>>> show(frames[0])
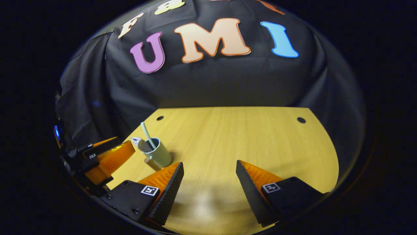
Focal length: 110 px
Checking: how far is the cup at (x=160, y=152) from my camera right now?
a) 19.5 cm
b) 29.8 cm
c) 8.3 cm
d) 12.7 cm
b

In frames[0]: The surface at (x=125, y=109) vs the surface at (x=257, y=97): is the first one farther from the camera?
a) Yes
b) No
a

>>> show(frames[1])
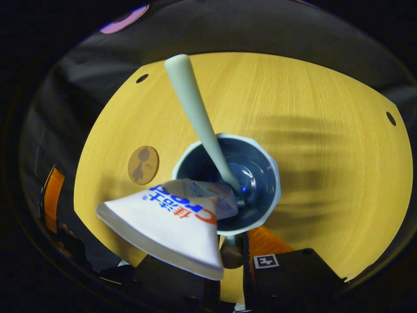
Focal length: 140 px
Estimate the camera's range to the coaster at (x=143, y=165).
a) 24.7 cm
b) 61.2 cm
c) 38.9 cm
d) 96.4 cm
a

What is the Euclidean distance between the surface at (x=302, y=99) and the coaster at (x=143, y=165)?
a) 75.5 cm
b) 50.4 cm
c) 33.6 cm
c

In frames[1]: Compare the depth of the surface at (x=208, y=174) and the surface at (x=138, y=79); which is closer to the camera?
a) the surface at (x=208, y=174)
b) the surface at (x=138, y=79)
a

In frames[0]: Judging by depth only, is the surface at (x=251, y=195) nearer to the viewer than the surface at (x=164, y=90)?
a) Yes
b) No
a

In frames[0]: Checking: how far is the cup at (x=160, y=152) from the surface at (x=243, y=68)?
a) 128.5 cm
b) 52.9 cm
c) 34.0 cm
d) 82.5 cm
b

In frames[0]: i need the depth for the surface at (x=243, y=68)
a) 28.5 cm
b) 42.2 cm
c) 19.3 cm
b

